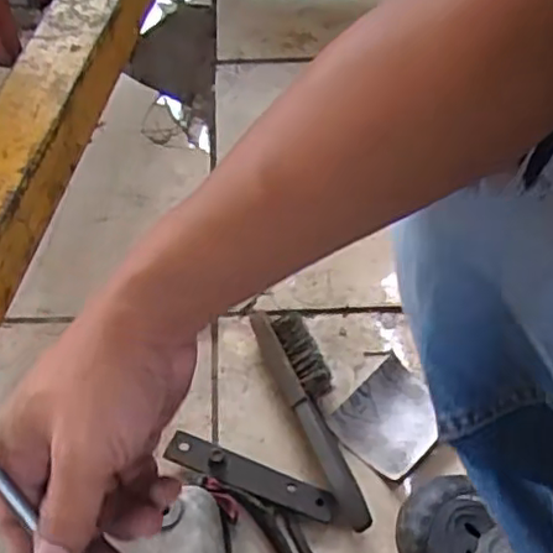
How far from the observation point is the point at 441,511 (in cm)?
60.9

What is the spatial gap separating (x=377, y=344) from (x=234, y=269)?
1.551 feet

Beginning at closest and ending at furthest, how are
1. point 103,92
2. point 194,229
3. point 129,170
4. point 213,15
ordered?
point 194,229 → point 103,92 → point 129,170 → point 213,15

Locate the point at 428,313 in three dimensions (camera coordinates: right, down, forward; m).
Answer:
(0.077, 0.019, 0.382)

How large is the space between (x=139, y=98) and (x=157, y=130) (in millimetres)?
59

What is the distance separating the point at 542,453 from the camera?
39.3 cm

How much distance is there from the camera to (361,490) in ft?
2.227

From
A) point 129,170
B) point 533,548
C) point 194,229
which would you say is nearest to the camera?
point 194,229

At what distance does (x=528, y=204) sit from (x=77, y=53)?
1.812ft

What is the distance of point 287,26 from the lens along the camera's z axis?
1.067 m

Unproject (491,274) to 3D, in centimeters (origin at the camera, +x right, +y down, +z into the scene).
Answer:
(10.3, -0.1, 36.0)

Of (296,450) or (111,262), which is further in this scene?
(111,262)

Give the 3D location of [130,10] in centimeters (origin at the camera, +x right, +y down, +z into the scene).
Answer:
(-16.0, -29.0, 83.7)

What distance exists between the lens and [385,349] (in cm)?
76.4

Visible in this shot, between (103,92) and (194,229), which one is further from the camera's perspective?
(103,92)

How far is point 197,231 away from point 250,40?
0.795 m

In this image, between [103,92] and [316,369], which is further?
[103,92]

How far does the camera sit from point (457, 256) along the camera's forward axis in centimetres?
36.3

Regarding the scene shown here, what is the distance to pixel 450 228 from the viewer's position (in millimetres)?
357

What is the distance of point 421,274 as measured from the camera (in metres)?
0.374

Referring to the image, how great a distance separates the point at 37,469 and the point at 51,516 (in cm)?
2.6

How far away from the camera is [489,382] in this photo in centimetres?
38.1

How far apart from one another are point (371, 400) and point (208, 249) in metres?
0.445
